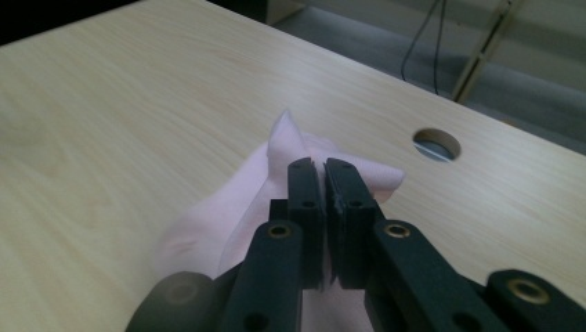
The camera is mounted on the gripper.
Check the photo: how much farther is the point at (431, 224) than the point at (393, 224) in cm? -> approximately 17.1 cm
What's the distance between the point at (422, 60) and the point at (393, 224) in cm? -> approximately 202.9 cm
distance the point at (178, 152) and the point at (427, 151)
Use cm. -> approximately 24.8 cm
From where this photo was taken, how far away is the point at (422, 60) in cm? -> approximately 182.6 cm
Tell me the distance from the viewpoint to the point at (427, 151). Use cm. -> approximately 30.3 cm
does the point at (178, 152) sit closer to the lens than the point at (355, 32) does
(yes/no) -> yes
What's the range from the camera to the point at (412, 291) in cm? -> approximately 5.3 cm
